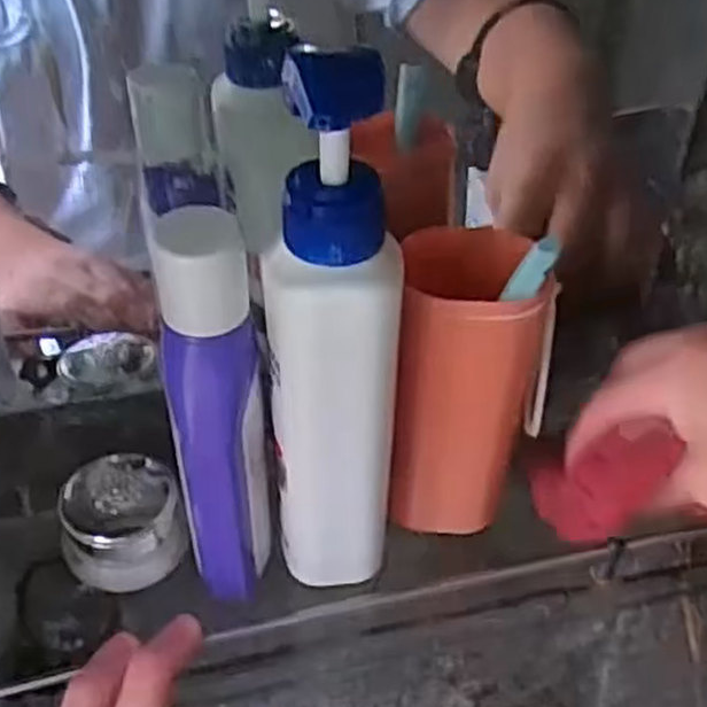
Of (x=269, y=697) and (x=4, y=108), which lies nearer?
(x=269, y=697)

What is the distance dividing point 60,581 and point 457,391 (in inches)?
8.51

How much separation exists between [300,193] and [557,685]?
604 mm

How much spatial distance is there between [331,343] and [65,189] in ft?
2.108

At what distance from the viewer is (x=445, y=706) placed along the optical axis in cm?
73.3

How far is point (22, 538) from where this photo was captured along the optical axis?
1.440 feet

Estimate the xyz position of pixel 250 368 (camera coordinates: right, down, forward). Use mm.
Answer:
(-39, 6, 342)

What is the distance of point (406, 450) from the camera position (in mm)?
408

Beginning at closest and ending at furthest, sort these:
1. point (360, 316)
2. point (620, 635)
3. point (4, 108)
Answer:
point (360, 316) → point (620, 635) → point (4, 108)

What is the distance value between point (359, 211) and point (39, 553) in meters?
0.257

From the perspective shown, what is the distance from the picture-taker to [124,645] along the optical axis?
36.2cm

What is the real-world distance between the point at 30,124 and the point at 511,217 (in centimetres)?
52.1

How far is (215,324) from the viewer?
0.319 m

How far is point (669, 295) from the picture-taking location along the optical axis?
488 millimetres

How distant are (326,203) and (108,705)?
21.3 centimetres

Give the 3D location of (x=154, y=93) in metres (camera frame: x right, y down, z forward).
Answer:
(-0.090, -0.117, 0.410)

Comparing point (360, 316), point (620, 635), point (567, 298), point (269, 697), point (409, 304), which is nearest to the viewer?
point (360, 316)

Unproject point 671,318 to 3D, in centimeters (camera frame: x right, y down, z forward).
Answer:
(17.6, -1.9, 49.8)

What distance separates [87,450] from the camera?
1.523ft

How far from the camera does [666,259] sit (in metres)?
0.477

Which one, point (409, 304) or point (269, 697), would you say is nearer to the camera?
point (409, 304)

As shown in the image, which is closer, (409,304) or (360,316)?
(360,316)

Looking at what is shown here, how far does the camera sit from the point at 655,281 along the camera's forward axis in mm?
485
